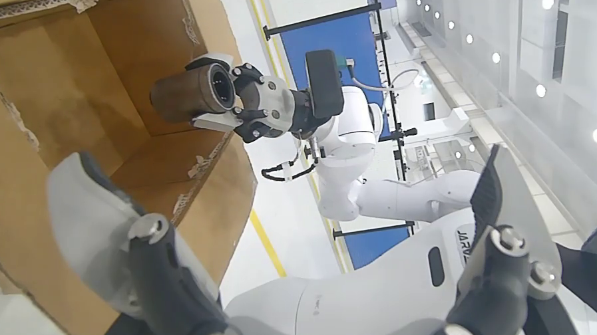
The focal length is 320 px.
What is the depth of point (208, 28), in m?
0.470
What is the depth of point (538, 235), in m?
0.086
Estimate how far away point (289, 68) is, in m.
3.383
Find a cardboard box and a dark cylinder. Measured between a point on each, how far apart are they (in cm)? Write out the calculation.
Cardboard box: pixel (68, 2), depth: about 24.4 cm
Dark cylinder: pixel (186, 95), depth: about 31.8 cm
Gap across the image: about 9.2 cm
Depth gap = 31.8 - 24.4 = 7.4 cm
Straight-line distance = sqrt(gap across the image^2 + depth gap^2) = sqrt(9.2^2 + 7.4^2) = 11.8 cm
